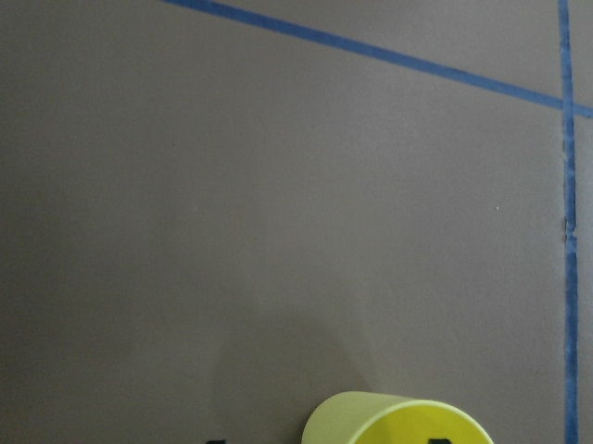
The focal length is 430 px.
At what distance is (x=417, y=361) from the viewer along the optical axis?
269mm

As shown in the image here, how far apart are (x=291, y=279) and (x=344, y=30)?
170 mm

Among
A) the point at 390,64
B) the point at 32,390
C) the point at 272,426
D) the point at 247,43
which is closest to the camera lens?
the point at 32,390

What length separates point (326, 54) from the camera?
28.0 cm

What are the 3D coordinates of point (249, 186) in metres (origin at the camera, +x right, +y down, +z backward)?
(-0.028, -0.023, -0.255)

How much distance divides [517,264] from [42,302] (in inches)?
11.51

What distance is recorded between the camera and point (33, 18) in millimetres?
241

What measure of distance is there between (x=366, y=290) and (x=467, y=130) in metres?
0.13

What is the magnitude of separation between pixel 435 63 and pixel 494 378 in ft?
0.71

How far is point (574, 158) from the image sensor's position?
0.32 metres

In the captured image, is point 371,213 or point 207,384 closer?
point 207,384

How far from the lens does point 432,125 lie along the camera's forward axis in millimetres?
292

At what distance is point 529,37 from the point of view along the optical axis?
32.6cm

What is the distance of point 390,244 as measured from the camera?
0.27 m

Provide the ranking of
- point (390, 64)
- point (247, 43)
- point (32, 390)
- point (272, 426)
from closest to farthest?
point (32, 390) → point (272, 426) → point (247, 43) → point (390, 64)

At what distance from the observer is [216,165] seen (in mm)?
252

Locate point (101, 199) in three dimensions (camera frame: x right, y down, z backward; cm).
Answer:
(-10.5, -1.4, -23.2)

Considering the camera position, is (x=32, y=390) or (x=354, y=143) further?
(x=354, y=143)

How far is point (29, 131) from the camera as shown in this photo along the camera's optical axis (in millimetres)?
229

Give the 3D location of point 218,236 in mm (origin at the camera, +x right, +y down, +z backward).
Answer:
(-45, 7, -246)

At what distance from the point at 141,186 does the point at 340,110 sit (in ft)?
0.43

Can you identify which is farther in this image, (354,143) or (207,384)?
(354,143)

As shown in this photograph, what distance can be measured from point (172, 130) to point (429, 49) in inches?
7.30
